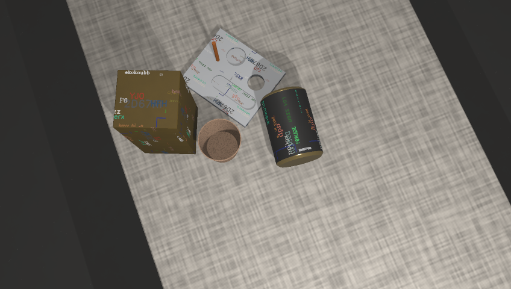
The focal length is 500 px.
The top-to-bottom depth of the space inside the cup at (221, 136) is 5.2 centimeters.
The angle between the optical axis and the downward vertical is 12°.
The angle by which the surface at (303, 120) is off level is 27°.
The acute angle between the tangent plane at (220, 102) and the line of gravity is 90°.
